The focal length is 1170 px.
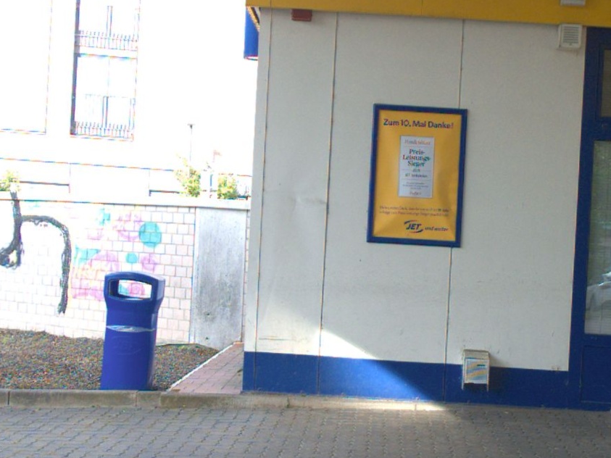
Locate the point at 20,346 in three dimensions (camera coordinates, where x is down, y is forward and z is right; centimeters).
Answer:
(129, 1370, -329)

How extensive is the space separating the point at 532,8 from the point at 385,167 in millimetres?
1636

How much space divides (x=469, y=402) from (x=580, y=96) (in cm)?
247

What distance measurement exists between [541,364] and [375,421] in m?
1.46

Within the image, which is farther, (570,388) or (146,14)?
(146,14)

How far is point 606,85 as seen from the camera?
9.21 meters

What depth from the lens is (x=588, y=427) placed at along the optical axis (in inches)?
333

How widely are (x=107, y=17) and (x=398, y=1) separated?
106 feet

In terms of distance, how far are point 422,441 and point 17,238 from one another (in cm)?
979

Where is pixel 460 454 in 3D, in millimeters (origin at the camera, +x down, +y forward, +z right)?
(1409, 7602, 1017)

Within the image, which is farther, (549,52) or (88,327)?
(88,327)

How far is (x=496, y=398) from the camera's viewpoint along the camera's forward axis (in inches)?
361

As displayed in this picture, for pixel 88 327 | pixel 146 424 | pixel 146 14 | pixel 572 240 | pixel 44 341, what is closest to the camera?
pixel 146 424

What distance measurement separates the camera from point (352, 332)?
30.3 ft

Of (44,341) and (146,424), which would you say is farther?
(44,341)

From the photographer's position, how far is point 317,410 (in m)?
8.99

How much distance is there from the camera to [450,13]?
9142 mm

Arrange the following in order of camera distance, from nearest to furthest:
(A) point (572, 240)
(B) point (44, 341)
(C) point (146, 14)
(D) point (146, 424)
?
(D) point (146, 424), (A) point (572, 240), (B) point (44, 341), (C) point (146, 14)

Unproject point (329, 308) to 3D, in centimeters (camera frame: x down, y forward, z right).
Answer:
(60, 923, 19)

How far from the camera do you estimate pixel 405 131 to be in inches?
364

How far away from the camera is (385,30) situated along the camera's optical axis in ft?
30.4

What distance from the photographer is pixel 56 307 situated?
51.8ft

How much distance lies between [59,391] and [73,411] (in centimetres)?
29
